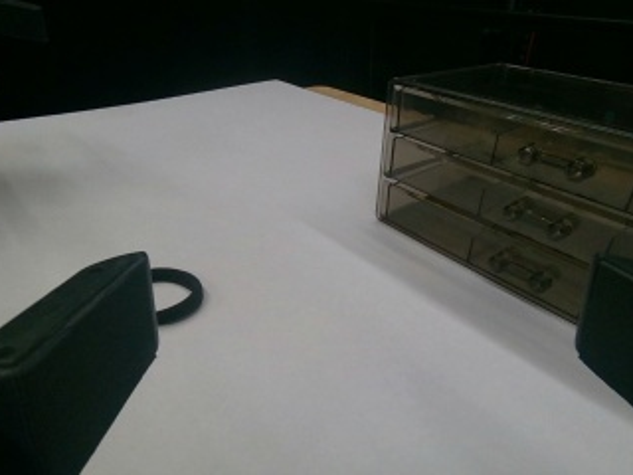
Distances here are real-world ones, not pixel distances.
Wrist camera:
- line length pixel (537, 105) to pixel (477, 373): 8.7in
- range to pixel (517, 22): 43.0in
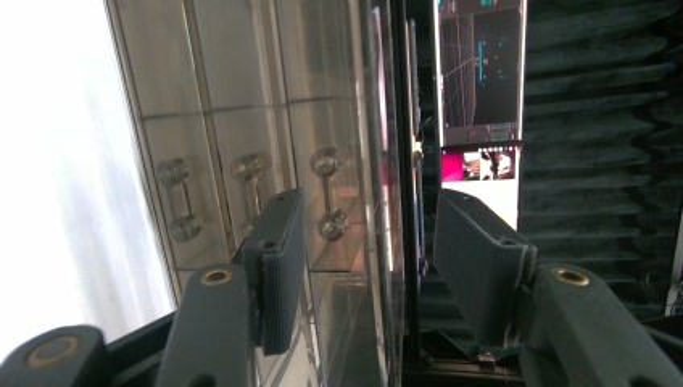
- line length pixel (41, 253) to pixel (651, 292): 109.1in
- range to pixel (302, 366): 6.0in
